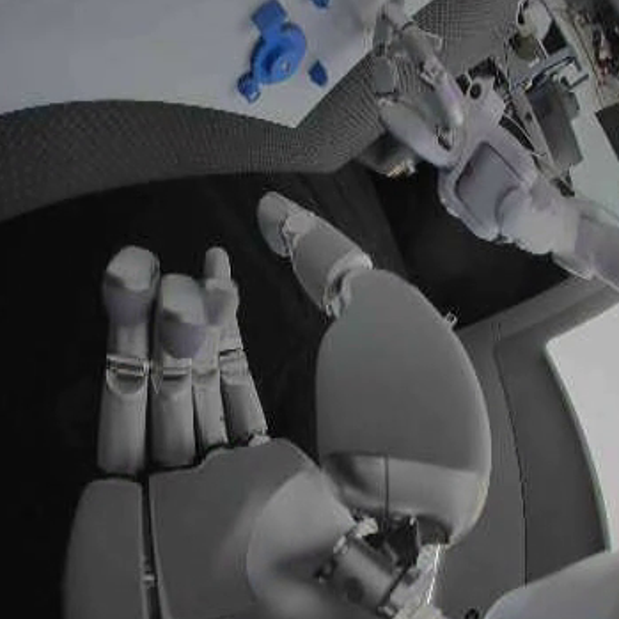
Query: Figure out whether point (275, 110) or point (291, 39) is nearer the camera.
Result: Point (291, 39)
Query: Figure out whether point (366, 91) or point (165, 137) is nearer the camera.
Result: Point (165, 137)
Query: Figure out whether point (146, 64) or point (479, 291) is nearer the camera.
Result: Point (146, 64)
Query: How much distance separates the camera from point (151, 137) (mm)? No need to be exact.
Result: 184 millimeters
